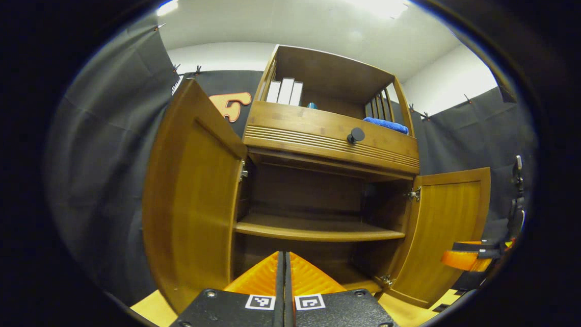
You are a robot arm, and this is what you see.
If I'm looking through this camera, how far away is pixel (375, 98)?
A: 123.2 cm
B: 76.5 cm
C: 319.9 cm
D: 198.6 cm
B: 76.5 cm
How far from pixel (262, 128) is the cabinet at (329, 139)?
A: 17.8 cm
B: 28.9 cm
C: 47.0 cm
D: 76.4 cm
A: 17.8 cm
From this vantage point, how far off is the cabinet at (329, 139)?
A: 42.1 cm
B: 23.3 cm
A: 42.1 cm
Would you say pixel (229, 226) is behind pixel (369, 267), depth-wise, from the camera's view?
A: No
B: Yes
A: No
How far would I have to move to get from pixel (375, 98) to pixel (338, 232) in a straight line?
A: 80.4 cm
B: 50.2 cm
A: 80.4 cm
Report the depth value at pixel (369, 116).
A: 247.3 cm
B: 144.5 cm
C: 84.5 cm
C: 84.5 cm
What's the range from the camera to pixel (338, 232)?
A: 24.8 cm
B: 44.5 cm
B: 44.5 cm
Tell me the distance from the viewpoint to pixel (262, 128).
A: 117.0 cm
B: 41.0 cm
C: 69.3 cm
B: 41.0 cm
